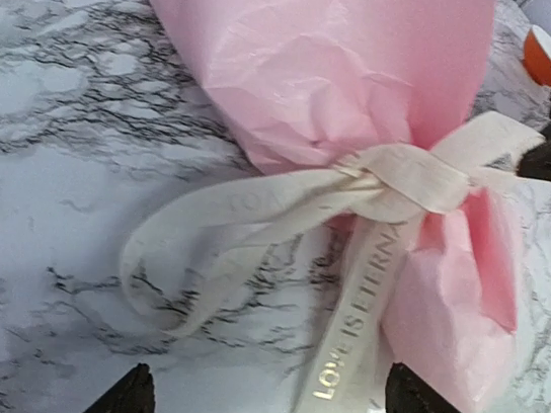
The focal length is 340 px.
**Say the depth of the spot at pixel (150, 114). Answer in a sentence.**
Relative to the camera, the spot at pixel (150, 114) sits at a depth of 20.4 centimetres.

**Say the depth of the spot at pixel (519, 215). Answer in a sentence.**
Relative to the camera, the spot at pixel (519, 215) sits at a depth of 28.2 centimetres.

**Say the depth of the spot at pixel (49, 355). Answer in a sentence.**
Relative to the camera, the spot at pixel (49, 355) sits at a depth of 13.9 centimetres.

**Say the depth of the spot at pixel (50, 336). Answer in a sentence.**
Relative to the camera, the spot at pixel (50, 336) sits at a depth of 14.3 centimetres.

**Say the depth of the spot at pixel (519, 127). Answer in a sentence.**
Relative to the camera, the spot at pixel (519, 127) sits at a depth of 14.4 centimetres.

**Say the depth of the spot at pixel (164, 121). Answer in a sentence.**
Relative to the camera, the spot at pixel (164, 121) sits at a depth of 20.5 centimetres.

